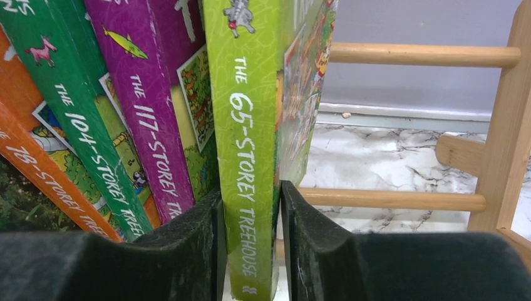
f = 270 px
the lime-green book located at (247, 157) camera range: 0.095 m
